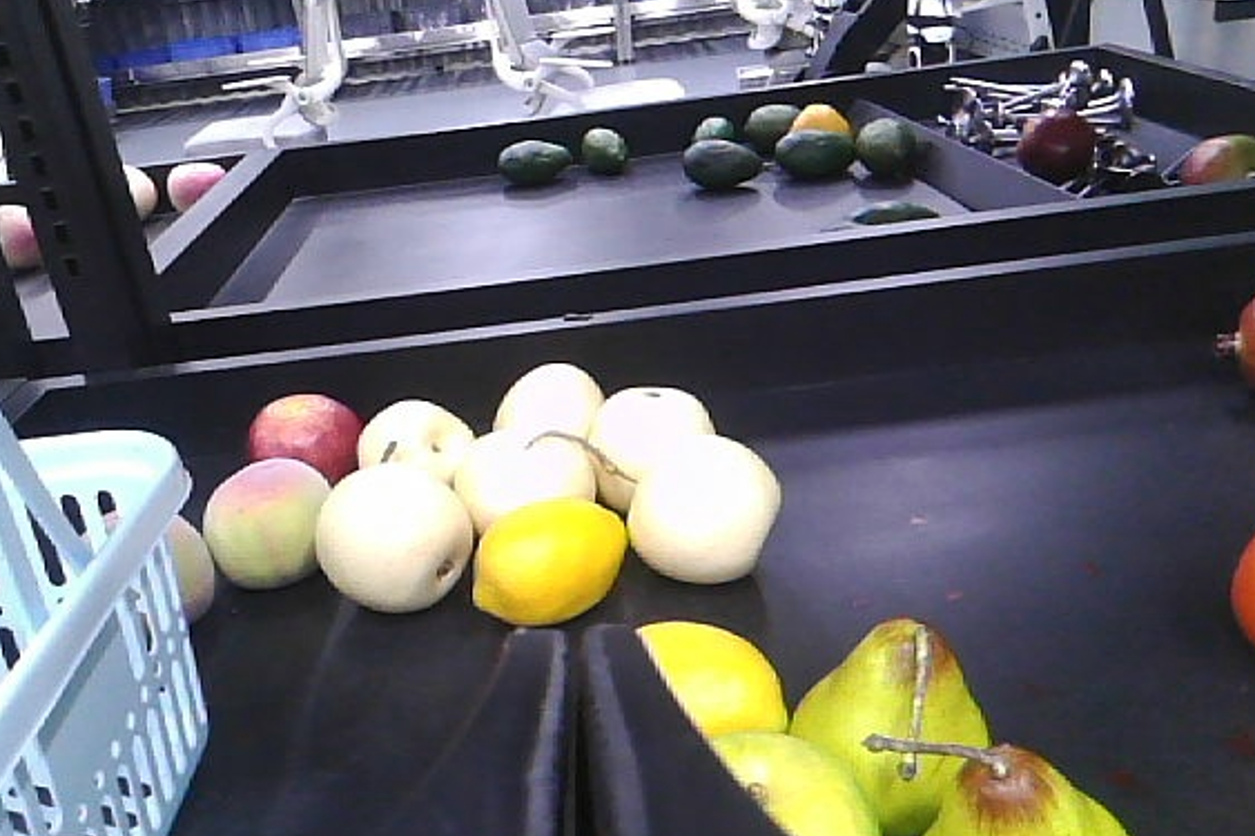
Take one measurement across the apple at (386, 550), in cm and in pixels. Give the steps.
Physical span ≈ 7.9 cm
Opposite edges: (361, 602), (426, 472)
Apparent span = sqrt((426 - 361)^2 + (602 - 472)^2) = 145 px
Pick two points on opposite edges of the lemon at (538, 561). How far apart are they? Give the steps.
Physical span ≈ 8.1 cm
Opposite edges: (473, 561), (623, 561)
Apparent span = 623 - 473 = 150 px
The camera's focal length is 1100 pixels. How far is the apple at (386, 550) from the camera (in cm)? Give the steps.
Distance = focal length * physical span / apparent span = 1100 * 7.9 / 145 = 59.9 cm
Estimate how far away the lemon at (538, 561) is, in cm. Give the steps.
Distance = focal length * physical span / apparent span = 1100 * 8.1 / 150 = 59.4 cm
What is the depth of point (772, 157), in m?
1.49
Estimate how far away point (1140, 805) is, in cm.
44.1
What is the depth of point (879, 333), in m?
0.82
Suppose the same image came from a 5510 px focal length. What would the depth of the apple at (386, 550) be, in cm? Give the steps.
Distance = focal length * physical span / apparent span = 5510 * 7.9 / 145 = 300.2 cm
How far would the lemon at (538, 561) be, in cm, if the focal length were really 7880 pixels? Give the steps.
Distance = focal length * physical span / apparent span = 7880 * 8.1 / 150 = 425.5 cm
